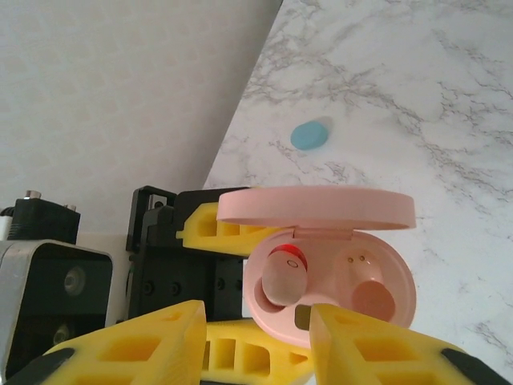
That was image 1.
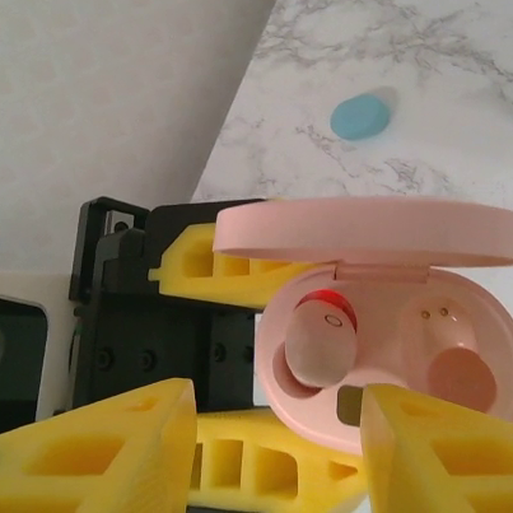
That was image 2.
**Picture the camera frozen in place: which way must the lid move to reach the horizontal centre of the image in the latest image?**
left

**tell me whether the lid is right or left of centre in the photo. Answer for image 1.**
right

